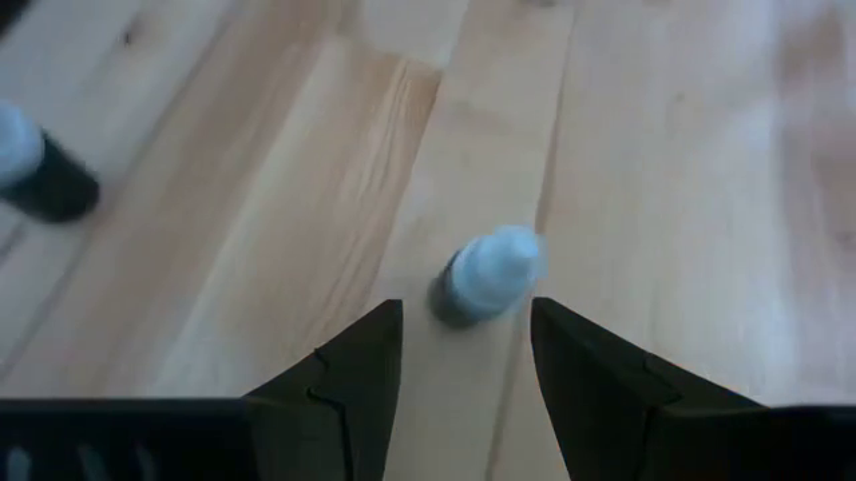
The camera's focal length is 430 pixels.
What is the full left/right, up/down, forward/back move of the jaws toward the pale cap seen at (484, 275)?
right 0.4 centimetres; up 1.0 centimetres; forward 0.5 centimetres
